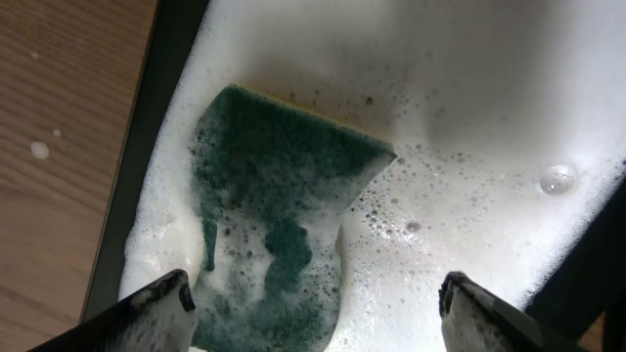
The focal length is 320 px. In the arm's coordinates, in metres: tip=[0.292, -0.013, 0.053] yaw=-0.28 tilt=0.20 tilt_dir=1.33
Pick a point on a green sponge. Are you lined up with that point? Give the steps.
Green sponge: pixel (274, 235)
Spot straight below the gripper: (313, 239)
Gap right in the image ~ -0.015 m
Gap up in the image ~ 0.003 m
Image right, in the arm's axes = (cos(yaw), sin(yaw)) = (cos(-0.28), sin(-0.28)) = (0.961, -0.276)
Image up, in the arm's axes = (-sin(yaw), cos(yaw)) = (0.276, 0.961)
Move = gap right * image right + gap up * image up = -0.015 * (0.961, -0.276) + 0.003 * (0.276, 0.961) = (-0.014, 0.007) m
New position = tip + move = (0.292, -0.013) + (-0.014, 0.007) = (0.278, -0.006) m
Length of the move = sqrt((-0.014)**2 + 0.007**2) = 0.016 m
Lined up (within 0.02 m)? 0.016 < 0.02, so yes
